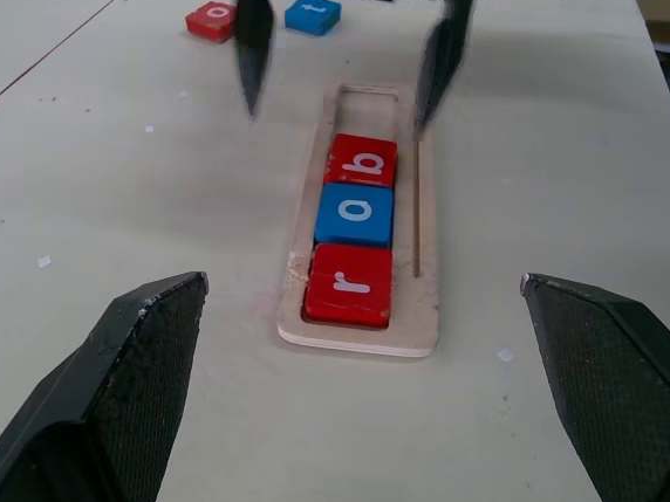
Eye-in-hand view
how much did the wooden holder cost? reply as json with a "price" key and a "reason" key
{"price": null, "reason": "can't tell the price from a photo"}
Tell me if the wooden tray at pixel column 426, row 318 is farther away than the blue block at pixel column 310, row 12. Write 1 for yes and 0 for no.
0
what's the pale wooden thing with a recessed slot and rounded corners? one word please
tray
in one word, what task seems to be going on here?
spelling
Work out how far point column 528, row 493 is from the camera's viewpoint. (in inches)
5.3 inches.
Is point column 424, row 439 less than 12 inches out from the lens? Write 1 for yes and 0 for no.
1
